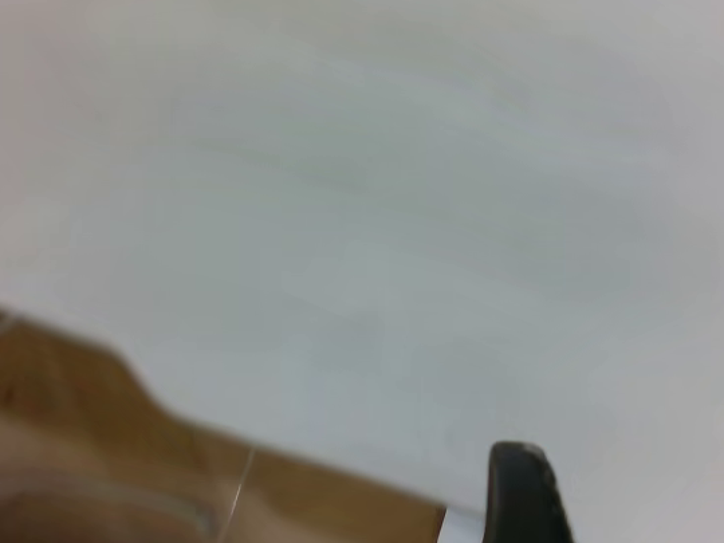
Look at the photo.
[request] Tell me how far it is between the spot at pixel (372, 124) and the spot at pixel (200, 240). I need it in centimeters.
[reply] ~12.5 centimeters
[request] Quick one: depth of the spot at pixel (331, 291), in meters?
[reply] It's 0.468 meters away.
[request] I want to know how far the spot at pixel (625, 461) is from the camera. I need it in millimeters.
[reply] 448 millimeters or so.
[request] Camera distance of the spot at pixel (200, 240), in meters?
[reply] The depth is 0.473 meters.
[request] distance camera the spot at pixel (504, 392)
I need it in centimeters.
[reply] About 45.6 centimeters from the camera.
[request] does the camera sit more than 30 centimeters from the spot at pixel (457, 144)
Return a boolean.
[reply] true
